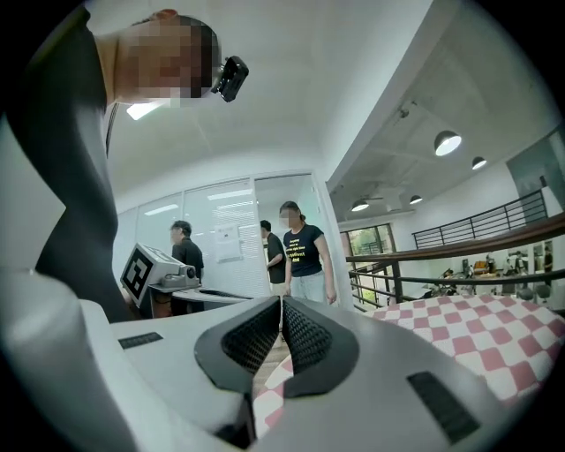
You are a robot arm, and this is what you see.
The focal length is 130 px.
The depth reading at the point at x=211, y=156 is 1.99 meters.
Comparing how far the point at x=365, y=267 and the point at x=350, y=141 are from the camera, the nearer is the point at x=350, y=141.
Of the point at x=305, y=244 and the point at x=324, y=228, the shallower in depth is the point at x=305, y=244.
